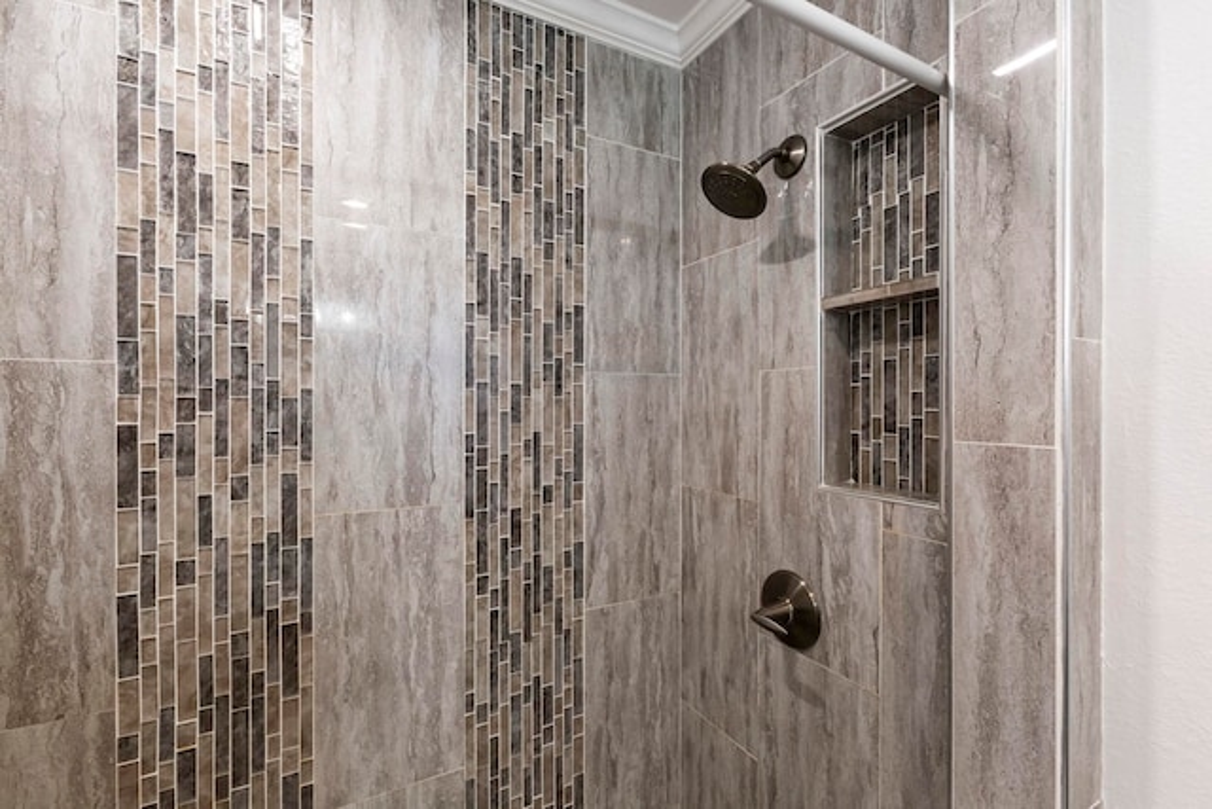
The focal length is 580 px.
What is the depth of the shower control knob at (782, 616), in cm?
106.9
